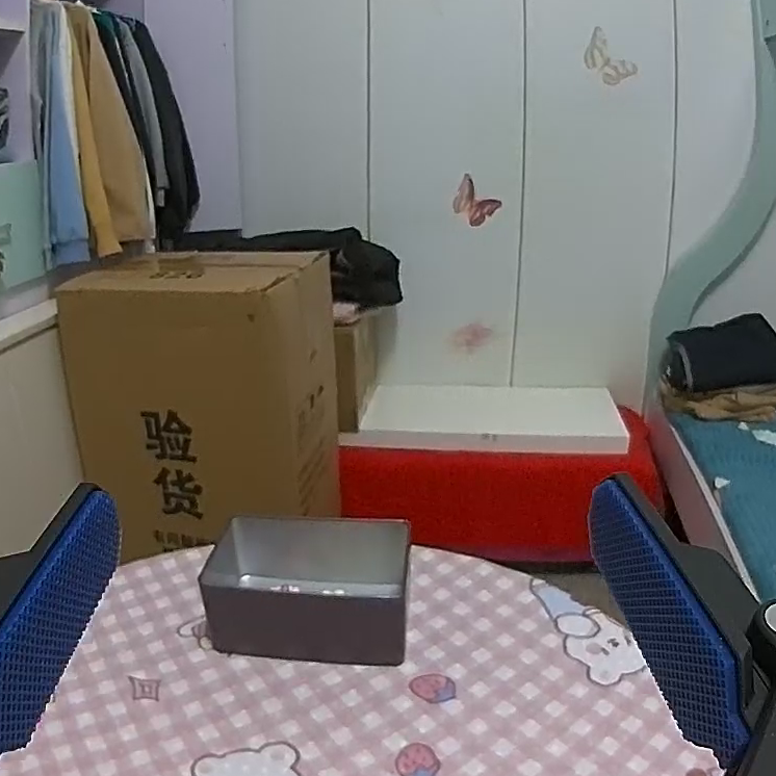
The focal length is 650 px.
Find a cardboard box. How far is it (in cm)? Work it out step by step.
Pixel: (356, 339)
Edges: (354, 431), (356, 316)
Size in the image = √((356 − 354)² + (431 − 316)²) = 115 px
Actual size ≈ 27.2 cm
Depth = focal length × actual size ÷ size in the image = 650 × 27.2 ÷ 115 = 153.7 cm
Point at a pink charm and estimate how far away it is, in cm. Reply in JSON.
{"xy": [413, 762], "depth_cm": 32.9}
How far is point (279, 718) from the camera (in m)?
0.369
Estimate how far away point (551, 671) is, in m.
0.394
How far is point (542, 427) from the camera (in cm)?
147.5
